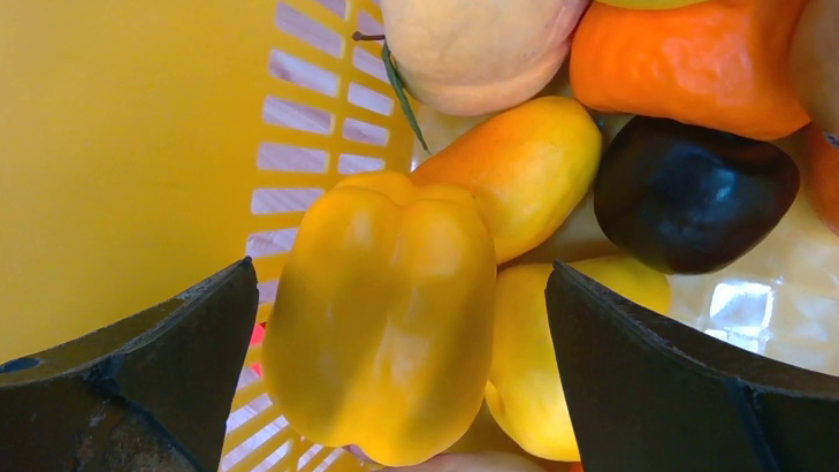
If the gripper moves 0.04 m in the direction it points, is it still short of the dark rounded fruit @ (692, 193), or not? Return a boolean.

false

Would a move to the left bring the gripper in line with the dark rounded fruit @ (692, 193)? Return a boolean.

false

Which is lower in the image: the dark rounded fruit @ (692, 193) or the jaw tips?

In the image, the jaw tips appear lower than the dark rounded fruit @ (692, 193).

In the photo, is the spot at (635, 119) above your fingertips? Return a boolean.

True.

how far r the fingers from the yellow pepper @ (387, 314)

About 1.9 cm from the yellow pepper @ (387, 314).

